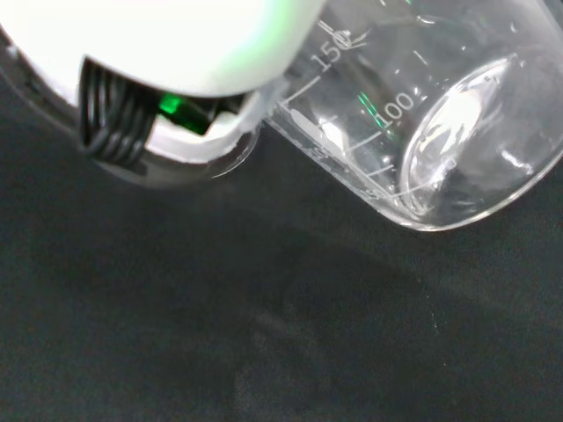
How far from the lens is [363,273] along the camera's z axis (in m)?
0.241

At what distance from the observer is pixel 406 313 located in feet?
0.769

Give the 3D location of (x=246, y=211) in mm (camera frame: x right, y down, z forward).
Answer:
(-18, 0, 253)

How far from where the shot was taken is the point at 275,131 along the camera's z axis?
0.872ft

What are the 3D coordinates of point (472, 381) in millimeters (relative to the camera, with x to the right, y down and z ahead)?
(78, 71, 224)

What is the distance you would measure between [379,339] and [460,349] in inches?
1.33

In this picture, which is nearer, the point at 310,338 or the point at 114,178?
the point at 310,338

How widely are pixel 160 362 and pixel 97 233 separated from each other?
0.223ft

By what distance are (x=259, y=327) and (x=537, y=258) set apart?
0.127 metres

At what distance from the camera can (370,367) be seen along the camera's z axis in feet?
0.748

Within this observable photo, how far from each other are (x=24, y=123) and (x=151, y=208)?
0.083m

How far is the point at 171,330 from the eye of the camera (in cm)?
23.7

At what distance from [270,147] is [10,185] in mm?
128

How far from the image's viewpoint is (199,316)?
0.782 feet

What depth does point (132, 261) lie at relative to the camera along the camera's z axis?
9.76 inches

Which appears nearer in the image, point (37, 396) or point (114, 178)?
point (37, 396)

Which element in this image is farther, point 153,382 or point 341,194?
point 341,194

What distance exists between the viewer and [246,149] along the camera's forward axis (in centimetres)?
26.3

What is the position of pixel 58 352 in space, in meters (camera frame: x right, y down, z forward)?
(-0.098, 0.062, 0.236)

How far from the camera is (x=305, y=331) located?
0.768 ft

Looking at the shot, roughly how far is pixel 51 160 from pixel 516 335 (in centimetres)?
23.0
